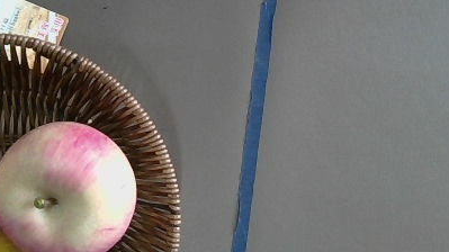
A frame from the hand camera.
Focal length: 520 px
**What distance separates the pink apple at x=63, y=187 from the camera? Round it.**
The camera is 0.28 metres from the pink apple at x=63, y=187.

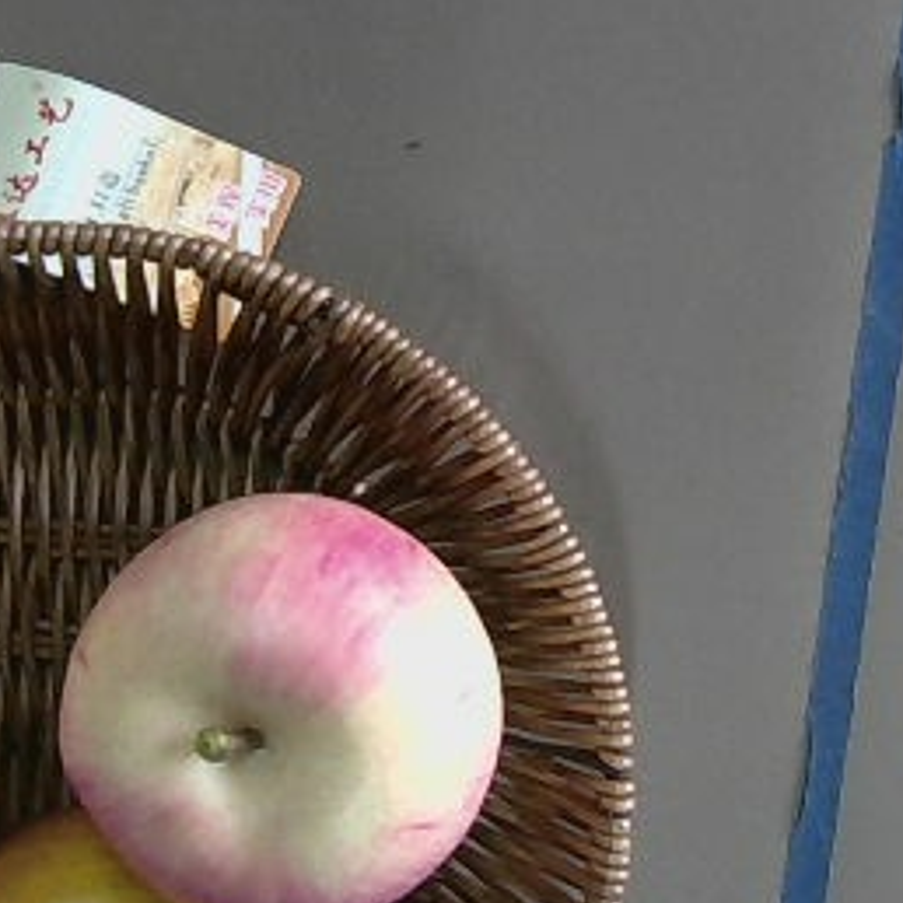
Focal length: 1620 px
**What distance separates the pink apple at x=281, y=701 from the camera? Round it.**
The camera is 0.28 metres from the pink apple at x=281, y=701.

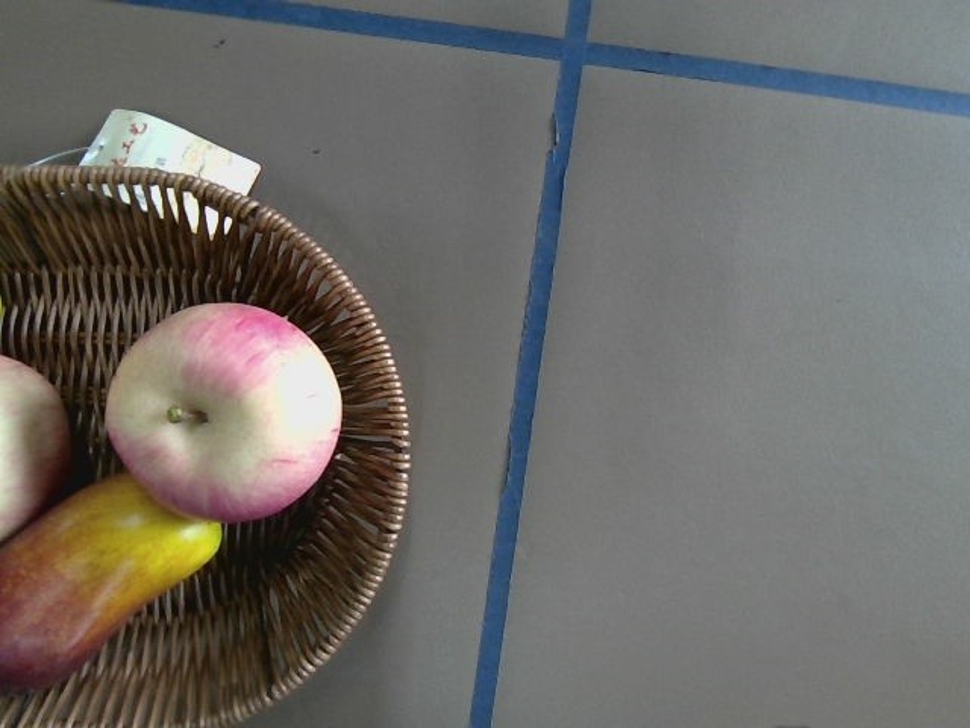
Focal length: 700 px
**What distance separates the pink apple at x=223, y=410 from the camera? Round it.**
The camera is 0.24 metres from the pink apple at x=223, y=410.

